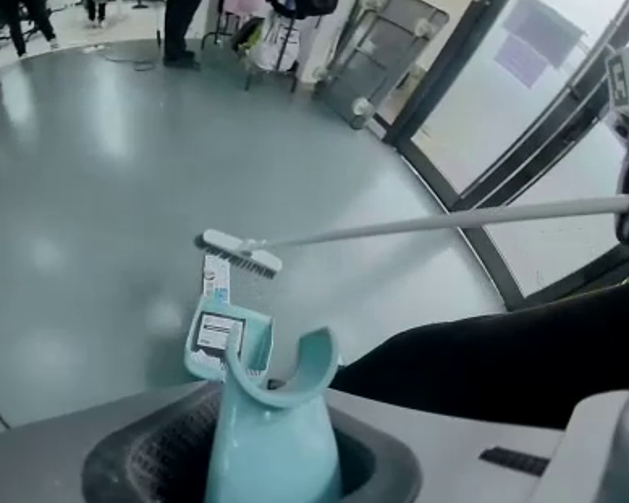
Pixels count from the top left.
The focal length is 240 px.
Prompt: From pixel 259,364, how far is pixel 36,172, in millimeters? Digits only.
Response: 1318

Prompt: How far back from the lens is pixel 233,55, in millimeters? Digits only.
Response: 2055

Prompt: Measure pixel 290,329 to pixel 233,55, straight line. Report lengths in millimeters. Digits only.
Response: 2694

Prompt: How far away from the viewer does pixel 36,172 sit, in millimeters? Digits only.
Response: 634

